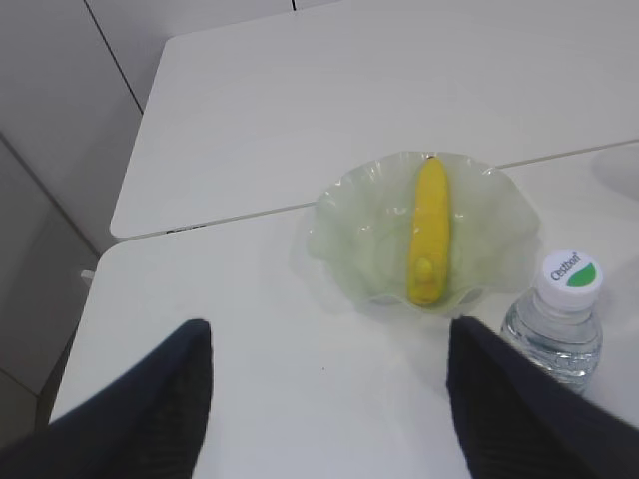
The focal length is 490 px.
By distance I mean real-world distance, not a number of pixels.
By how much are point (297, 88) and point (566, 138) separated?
412mm

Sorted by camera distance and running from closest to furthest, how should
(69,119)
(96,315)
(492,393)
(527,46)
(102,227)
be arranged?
1. (492,393)
2. (96,315)
3. (527,46)
4. (69,119)
5. (102,227)

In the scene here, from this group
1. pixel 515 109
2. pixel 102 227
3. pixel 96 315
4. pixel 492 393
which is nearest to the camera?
pixel 492 393

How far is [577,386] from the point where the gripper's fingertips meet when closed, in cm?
25.1

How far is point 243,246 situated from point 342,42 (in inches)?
19.43

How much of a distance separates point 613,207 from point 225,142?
508mm

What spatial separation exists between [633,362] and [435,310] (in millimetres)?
160

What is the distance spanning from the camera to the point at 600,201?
526 millimetres

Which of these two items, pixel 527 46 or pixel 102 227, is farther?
pixel 102 227

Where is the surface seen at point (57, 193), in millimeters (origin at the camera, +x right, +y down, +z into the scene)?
(-689, -81, 1300)

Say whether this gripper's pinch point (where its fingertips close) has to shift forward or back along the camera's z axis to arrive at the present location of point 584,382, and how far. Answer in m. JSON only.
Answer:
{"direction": "forward", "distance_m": 0.186}

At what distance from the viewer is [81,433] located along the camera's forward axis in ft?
0.236

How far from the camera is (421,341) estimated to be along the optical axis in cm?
44.6

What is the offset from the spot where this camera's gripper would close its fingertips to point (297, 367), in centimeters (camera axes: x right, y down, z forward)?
(-2.4, 9.6, 33.0)

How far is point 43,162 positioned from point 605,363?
125.6 centimetres

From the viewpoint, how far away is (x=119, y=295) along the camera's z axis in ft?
1.815

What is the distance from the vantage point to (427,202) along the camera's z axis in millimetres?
505

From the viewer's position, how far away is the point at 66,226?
1381mm

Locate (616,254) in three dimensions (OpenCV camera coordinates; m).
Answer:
(0.285, 0.030, 0.475)

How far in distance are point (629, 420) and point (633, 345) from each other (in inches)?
2.64

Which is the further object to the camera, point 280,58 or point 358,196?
point 280,58

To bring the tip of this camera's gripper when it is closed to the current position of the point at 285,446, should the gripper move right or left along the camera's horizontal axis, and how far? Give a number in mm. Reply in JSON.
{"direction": "left", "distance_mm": 31}

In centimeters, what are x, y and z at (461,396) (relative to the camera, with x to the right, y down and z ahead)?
(3.1, 3.8, 10.9)

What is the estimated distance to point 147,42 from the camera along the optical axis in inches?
40.90

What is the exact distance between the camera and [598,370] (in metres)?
0.401

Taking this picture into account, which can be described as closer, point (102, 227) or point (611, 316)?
point (611, 316)

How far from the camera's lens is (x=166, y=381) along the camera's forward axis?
3.52 inches
